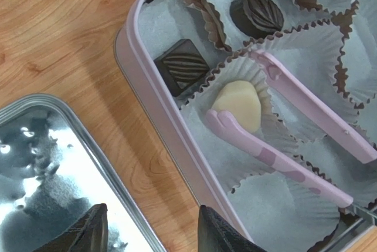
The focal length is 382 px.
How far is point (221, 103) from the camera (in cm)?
23.3
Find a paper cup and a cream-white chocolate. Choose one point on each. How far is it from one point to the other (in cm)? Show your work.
Paper cup: pixel (268, 129), depth ≈ 23.8 cm
Cream-white chocolate: pixel (237, 105), depth ≈ 23.4 cm
Gap in the image plane ≈ 2.5 cm
Depth gap = 23.8 - 23.4 = 0.4 cm
Distance = sqrt(gap in the image plane^2 + depth gap^2) = sqrt(2.5^2 + 0.4^2) = 2.5 cm
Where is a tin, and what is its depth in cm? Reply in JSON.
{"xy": [133, 50], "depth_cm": 20.3}
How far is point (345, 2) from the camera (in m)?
0.242
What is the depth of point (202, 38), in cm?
24.0
